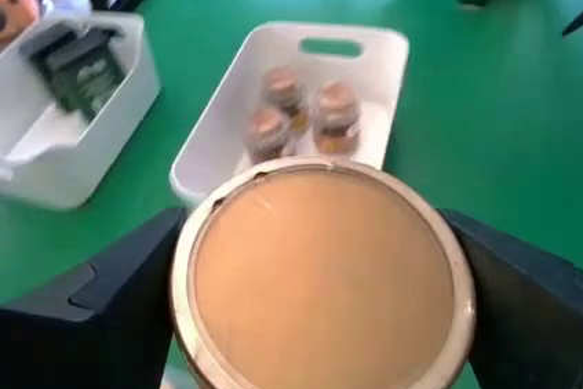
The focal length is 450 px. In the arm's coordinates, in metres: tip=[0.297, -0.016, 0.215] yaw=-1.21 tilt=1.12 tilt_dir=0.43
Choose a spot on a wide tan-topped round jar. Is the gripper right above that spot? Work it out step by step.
Wide tan-topped round jar: at (321, 279)
Where the gripper would land: (298, 230)
Offset right in the picture: about 0.004 m
Offset up in the picture: about -0.021 m
Picture right, in the arm's axes = (cos(yaw), sin(yaw)) = (cos(-1.21), sin(-1.21)) = (0.353, -0.936)
Picture up, in the arm's axes = (-sin(yaw), cos(yaw)) = (0.936, 0.353)
Move = offset right * picture right + offset up * picture up = 0.004 * (0.353, -0.936) + (-0.021) * (0.936, 0.353) = (-0.018, -0.011) m
Goal = tip + move = (0.297, -0.016) + (-0.018, -0.011) = (0.279, -0.027) m
Distance to move = sqrt((-0.018)^2 + (-0.011)^2) = 0.021 m
Lined up (within 0.02 m)? 0.021 >= 0.02, so no
